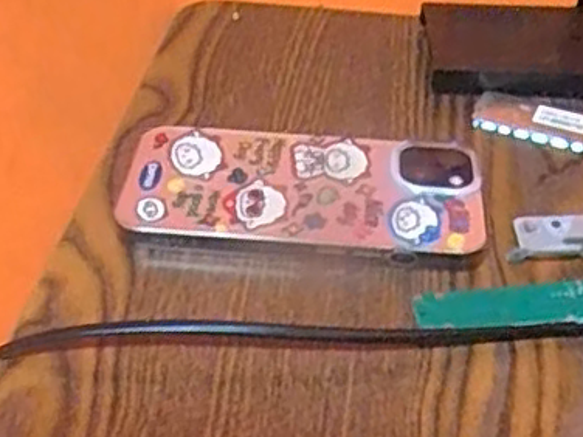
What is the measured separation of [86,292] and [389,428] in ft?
0.408

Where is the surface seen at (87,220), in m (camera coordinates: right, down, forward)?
(-0.081, 0.001, 0.365)

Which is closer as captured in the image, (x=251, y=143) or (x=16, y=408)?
(x=16, y=408)

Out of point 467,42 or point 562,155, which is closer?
point 562,155

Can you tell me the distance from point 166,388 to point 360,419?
6.5 cm

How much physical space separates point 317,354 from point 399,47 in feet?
0.662

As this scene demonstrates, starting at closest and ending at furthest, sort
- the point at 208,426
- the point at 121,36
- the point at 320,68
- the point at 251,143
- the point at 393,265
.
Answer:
the point at 208,426, the point at 393,265, the point at 251,143, the point at 320,68, the point at 121,36

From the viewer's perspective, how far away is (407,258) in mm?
347

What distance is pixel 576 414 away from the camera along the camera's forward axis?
301 millimetres

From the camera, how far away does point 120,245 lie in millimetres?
359

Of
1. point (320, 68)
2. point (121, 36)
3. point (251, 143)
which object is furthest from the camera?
point (121, 36)

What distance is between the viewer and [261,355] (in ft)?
1.041

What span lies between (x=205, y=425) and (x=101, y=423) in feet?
0.111

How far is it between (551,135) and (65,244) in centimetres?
21.5

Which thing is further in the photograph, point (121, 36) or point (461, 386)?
point (121, 36)

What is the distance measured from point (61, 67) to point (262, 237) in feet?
0.961

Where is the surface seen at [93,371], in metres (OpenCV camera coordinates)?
(-0.068, 0.052, 0.314)

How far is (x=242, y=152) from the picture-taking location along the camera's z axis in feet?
1.265

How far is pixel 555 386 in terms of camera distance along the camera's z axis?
31.0cm

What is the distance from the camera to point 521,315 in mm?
328

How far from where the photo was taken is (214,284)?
34.9 cm

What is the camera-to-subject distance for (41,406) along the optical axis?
30.1 cm

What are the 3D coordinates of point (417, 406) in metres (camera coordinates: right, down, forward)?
(0.042, 0.062, 0.304)
